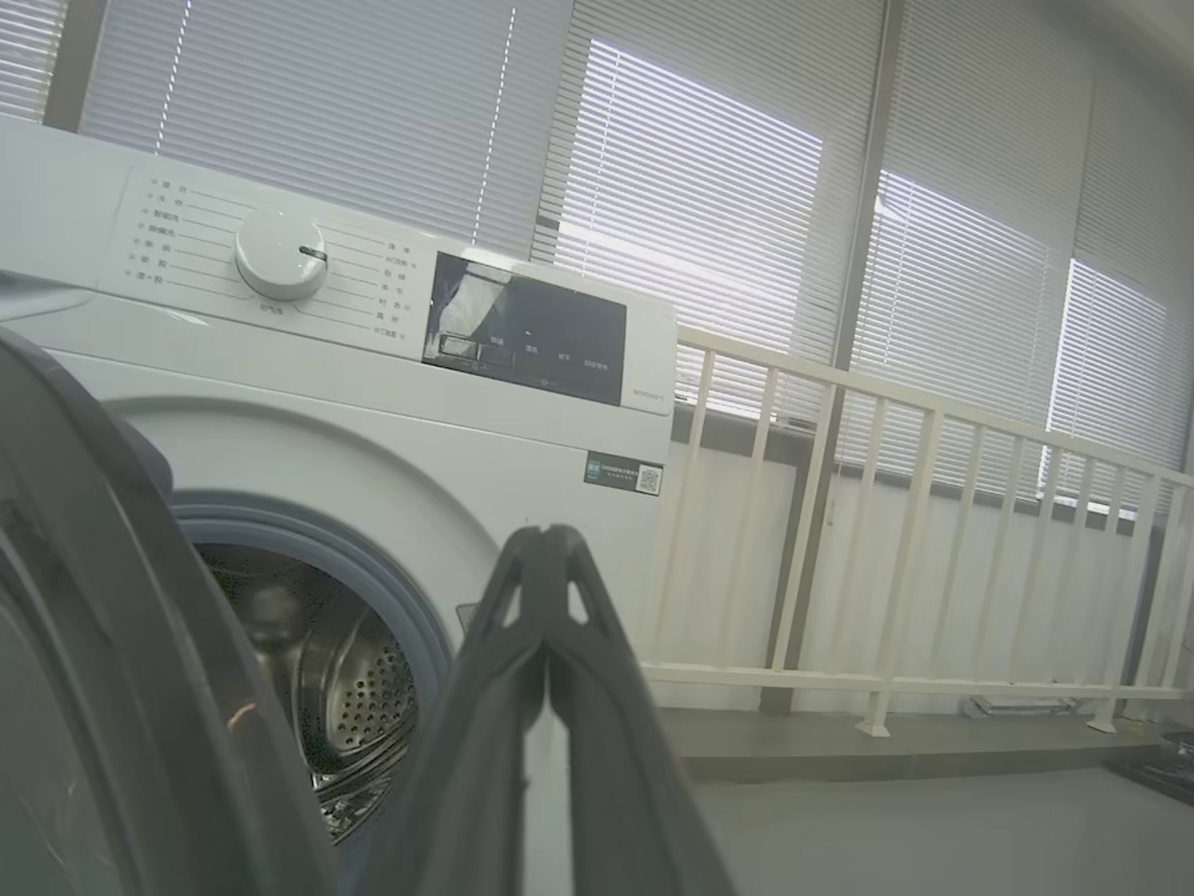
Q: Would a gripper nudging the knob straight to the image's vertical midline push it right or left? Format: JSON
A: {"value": "right"}
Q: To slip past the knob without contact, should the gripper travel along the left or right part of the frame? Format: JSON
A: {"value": "right"}
